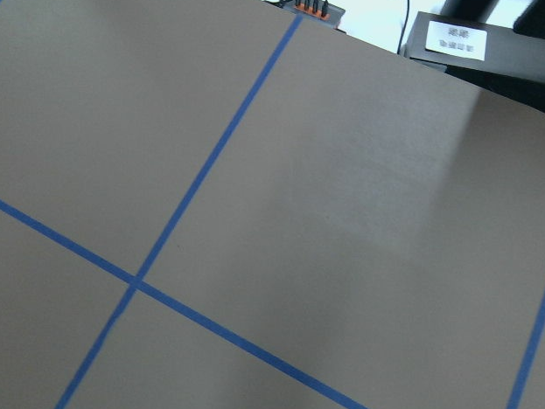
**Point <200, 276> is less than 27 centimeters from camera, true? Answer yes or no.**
No.

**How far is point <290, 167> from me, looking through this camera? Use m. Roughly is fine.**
0.48

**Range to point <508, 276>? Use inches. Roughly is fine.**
17

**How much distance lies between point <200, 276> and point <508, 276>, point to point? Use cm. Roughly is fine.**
33

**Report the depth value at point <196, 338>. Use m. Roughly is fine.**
0.43

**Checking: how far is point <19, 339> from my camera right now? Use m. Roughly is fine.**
0.44

